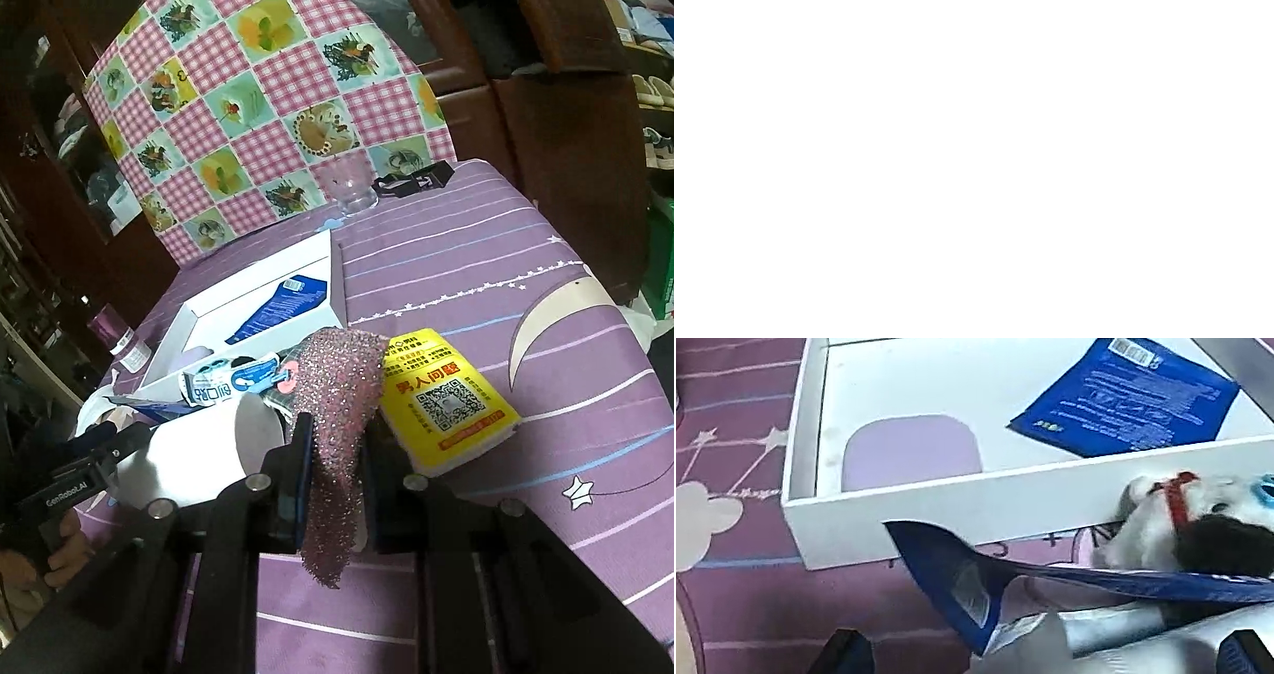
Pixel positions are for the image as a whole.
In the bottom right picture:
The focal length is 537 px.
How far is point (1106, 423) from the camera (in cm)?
27.8
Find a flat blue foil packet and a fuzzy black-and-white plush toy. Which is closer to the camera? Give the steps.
Flat blue foil packet: at (1129, 409), depth ≈ 29.1 cm
Fuzzy black-and-white plush toy: at (1206, 526), depth ≈ 16.3 cm
Depths: 16.3 < 29.1
Closer: fuzzy black-and-white plush toy
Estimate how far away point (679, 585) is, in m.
0.192
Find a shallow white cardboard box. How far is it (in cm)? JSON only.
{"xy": [1032, 510], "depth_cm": 21.4}
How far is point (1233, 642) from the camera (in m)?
0.107
